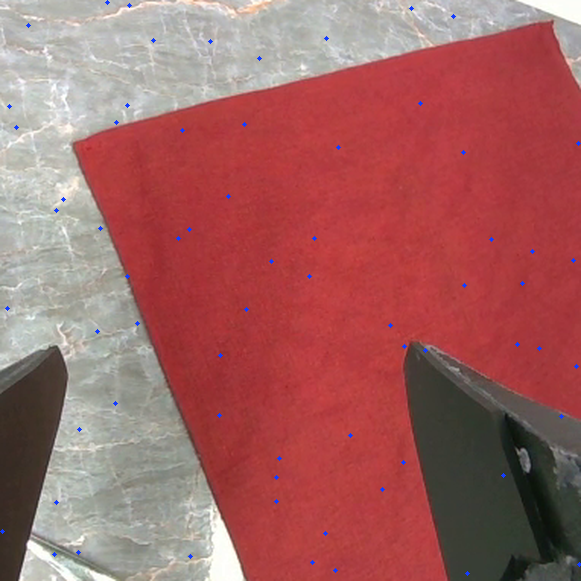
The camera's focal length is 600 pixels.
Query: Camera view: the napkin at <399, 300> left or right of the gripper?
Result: right
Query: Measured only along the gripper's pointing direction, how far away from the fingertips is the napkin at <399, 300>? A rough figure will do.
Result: about 8 inches
